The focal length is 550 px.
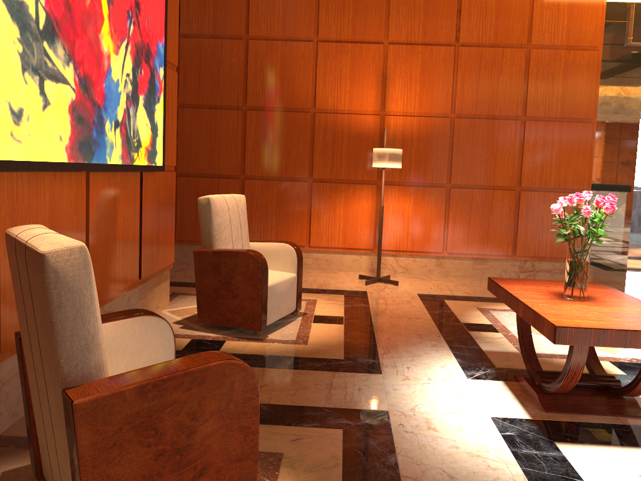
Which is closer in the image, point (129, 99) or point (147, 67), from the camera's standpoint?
point (129, 99)

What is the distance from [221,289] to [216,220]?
516mm

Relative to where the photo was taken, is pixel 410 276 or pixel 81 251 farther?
pixel 410 276

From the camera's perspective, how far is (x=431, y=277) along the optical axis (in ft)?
21.2

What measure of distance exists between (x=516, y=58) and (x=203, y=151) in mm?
3728

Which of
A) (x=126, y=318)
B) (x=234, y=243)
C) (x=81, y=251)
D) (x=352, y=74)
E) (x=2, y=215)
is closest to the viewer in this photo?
(x=81, y=251)

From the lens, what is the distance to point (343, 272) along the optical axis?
6522mm

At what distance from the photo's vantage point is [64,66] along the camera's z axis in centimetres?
258

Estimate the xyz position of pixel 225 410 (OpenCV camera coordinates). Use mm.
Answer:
(-289, 585, 1687)

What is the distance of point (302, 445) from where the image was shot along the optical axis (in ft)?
7.84

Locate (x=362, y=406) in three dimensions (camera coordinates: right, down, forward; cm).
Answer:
(21, 95, 281)

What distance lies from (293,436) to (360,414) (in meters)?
0.41

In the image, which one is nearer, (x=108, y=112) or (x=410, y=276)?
(x=108, y=112)

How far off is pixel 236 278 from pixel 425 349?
1390 millimetres

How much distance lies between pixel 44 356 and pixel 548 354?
3.25m

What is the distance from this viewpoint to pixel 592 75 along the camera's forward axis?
624 centimetres

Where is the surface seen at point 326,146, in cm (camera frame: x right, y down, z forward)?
(7, -84, 643)

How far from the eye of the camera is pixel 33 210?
249cm

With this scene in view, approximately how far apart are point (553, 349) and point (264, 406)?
2.22 metres

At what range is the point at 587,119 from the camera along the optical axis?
6.30 metres

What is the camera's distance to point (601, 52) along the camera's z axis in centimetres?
623

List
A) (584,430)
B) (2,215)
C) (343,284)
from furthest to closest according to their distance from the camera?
(343,284)
(584,430)
(2,215)

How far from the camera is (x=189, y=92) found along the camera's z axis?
645 cm
